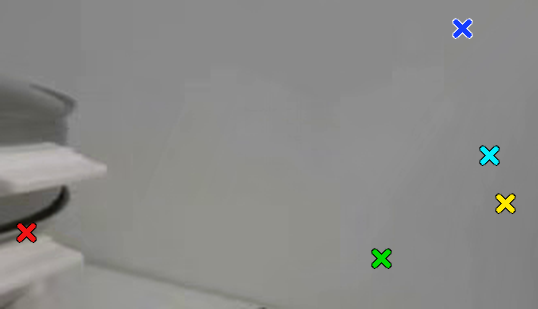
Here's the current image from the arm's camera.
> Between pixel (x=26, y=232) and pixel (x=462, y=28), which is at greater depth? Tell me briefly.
It's pixel (x=462, y=28).
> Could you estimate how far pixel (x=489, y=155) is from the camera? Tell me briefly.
About 54.1 cm from the camera.
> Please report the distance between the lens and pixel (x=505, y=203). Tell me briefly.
Roughly 54.1 cm from the viewpoint.
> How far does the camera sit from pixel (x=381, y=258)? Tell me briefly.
About 58.6 cm.
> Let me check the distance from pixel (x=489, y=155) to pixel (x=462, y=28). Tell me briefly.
Straight line: 13.7 cm.
